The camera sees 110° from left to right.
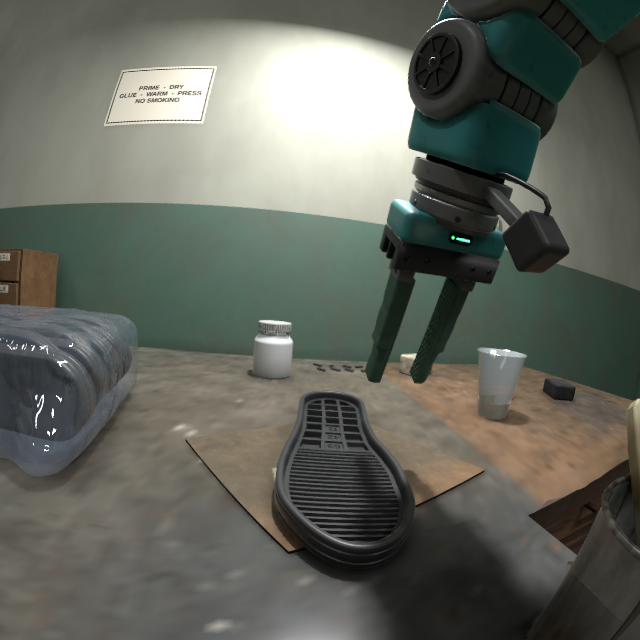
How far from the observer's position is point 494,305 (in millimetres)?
938

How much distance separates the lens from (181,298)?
773mm

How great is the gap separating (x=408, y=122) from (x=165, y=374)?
2.984 feet

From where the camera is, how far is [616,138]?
1035mm

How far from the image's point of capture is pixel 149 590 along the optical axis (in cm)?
12.0

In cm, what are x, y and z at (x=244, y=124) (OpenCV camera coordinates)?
(-19.9, -51.4, 75.7)

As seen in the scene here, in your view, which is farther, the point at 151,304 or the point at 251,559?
the point at 151,304

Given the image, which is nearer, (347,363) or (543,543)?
(543,543)

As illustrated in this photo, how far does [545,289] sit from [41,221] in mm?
1603

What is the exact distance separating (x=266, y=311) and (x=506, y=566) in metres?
0.734

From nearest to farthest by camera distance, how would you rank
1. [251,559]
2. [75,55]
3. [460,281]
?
[251,559], [460,281], [75,55]

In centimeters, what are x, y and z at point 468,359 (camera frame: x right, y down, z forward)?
(45.0, 12.0, 93.7)

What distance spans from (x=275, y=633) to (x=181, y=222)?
2.696ft

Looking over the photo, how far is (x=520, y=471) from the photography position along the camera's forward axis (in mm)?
280

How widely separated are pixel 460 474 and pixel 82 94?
1.231 m

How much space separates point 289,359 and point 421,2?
134.7 centimetres

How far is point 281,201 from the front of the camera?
79.7cm

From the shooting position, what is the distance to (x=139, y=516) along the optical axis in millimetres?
180

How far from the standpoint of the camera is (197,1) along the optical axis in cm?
67.1

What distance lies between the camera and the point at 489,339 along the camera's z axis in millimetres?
945

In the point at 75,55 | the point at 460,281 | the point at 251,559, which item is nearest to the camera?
the point at 251,559

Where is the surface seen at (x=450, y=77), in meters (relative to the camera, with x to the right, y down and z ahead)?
(0.070, -0.130, 0.136)
